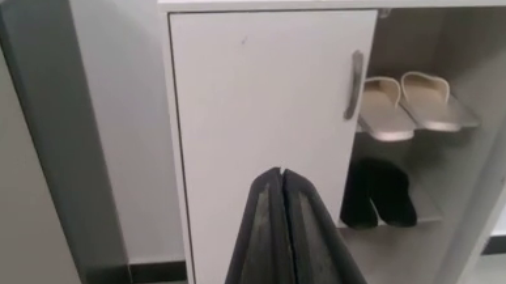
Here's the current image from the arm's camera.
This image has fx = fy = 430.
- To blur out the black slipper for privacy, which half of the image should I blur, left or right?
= right
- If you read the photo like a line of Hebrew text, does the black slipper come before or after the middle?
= before
